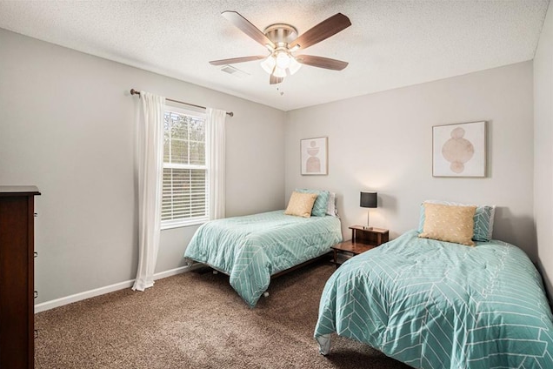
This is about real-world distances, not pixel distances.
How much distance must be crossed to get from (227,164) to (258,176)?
2.28 feet

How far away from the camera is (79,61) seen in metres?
2.69

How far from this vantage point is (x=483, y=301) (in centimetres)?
142

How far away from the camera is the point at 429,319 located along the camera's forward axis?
1487mm

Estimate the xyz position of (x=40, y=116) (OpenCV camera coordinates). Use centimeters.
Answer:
(-224, -65, 246)

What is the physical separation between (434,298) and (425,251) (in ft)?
3.13

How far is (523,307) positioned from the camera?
1348 millimetres

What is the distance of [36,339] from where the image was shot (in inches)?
80.4

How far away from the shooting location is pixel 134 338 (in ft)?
6.91

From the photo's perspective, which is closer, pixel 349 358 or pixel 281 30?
pixel 349 358

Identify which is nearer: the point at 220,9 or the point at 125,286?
the point at 220,9

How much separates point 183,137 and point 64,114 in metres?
1.29

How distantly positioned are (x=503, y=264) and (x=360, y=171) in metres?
2.33

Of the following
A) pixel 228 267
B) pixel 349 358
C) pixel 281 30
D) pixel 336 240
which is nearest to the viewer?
pixel 349 358

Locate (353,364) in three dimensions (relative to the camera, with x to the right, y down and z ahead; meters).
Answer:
(0.54, 1.26, 1.83)

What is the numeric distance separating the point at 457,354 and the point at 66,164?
3470mm

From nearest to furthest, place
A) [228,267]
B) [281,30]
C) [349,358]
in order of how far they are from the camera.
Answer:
[349,358], [281,30], [228,267]

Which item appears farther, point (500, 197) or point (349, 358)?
point (500, 197)

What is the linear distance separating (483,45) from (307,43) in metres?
1.80

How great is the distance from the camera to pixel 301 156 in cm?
488

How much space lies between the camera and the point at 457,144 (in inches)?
128

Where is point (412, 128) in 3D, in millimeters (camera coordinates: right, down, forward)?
(1888, -778, 3622)

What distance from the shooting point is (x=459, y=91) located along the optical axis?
325 cm
